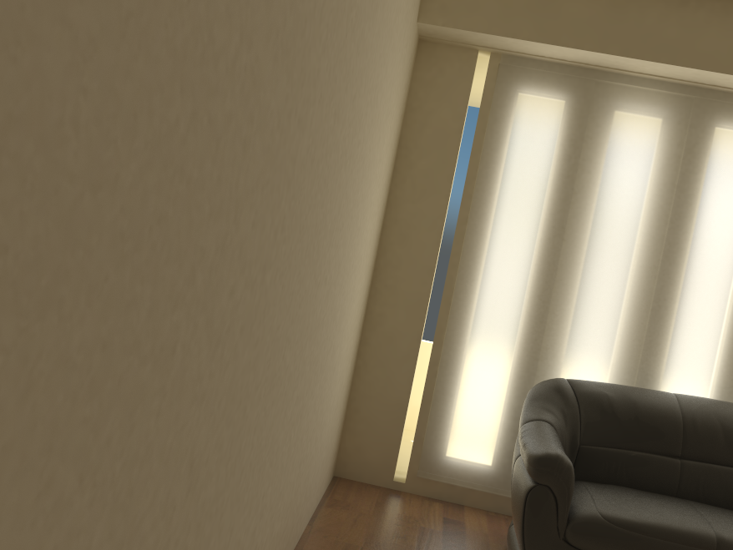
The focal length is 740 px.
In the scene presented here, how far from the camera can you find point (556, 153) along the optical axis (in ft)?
13.7

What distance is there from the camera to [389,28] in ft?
9.84

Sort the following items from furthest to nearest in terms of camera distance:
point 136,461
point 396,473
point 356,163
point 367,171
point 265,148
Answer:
point 396,473
point 367,171
point 356,163
point 265,148
point 136,461

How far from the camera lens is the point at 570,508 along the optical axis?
129 inches

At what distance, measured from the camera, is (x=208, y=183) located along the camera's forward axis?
49.5 inches

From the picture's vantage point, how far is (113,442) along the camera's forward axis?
42.6 inches

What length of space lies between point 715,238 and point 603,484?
152 cm

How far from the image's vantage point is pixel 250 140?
4.73 ft

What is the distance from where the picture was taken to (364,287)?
400 centimetres

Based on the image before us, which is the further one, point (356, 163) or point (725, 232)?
point (725, 232)

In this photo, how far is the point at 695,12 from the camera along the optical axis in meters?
3.80

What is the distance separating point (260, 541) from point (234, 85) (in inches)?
65.3

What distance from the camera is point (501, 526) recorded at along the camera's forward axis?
4068 millimetres

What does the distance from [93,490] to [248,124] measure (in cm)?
71

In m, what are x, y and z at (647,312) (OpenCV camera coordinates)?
(1.58, 0.21, 4.13)

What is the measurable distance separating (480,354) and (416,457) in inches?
28.1

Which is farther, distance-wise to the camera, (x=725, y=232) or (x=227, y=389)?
(x=725, y=232)

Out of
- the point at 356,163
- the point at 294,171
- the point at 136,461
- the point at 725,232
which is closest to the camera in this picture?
the point at 136,461

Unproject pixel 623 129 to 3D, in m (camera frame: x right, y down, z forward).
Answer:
(1.44, -0.82, 4.12)

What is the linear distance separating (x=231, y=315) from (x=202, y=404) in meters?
0.19

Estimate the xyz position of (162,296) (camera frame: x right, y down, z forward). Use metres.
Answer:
(-0.32, 0.03, 1.16)

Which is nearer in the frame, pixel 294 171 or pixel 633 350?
pixel 294 171

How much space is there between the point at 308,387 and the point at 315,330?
0.25 meters
